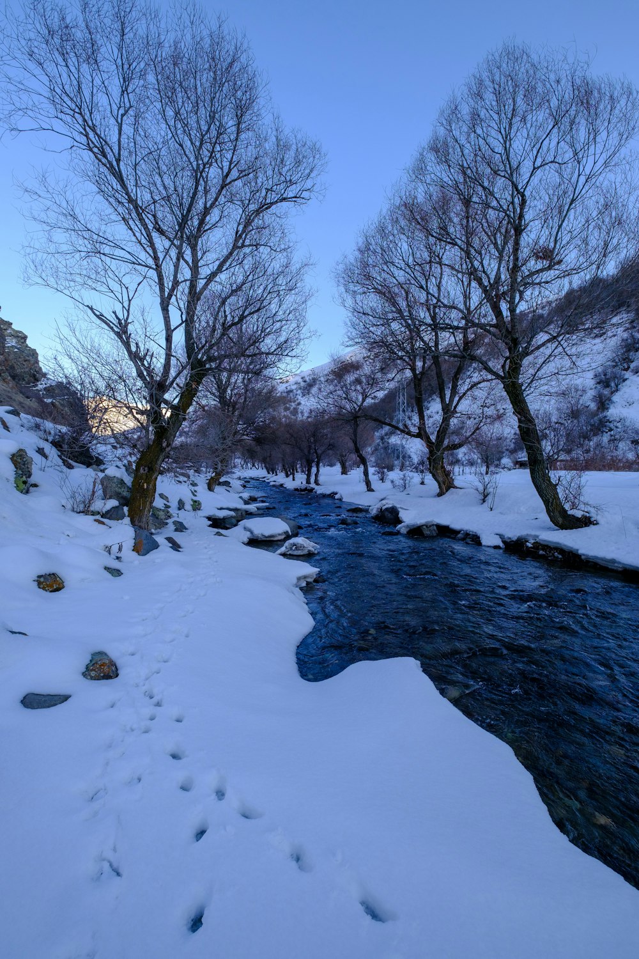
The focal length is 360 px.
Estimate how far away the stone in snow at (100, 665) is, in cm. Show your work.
Endpoints: (82, 672), (118, 672)
True size ≈ 28.3 cm
Size in the image = 118 − 82 = 36 px
Depth = focal length × true size / size in the image = 360 × 28.3 / 36 = 283.0 cm
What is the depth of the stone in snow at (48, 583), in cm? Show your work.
Endpoints: (36, 582), (64, 582)
True size ≈ 32.6 cm
Size in the image = 64 − 36 = 28 px
Depth = focal length × true size / size in the image = 360 × 32.6 / 28 = 419.1 cm
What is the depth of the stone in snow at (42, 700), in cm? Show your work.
Endpoints: (21, 698), (66, 701)
True size ≈ 29.7 cm
Size in the image = √((66 − 21)² + (701 − 698)²) = 45 px
Depth = focal length × true size / size in the image = 360 × 29.7 / 45 = 237.6 cm
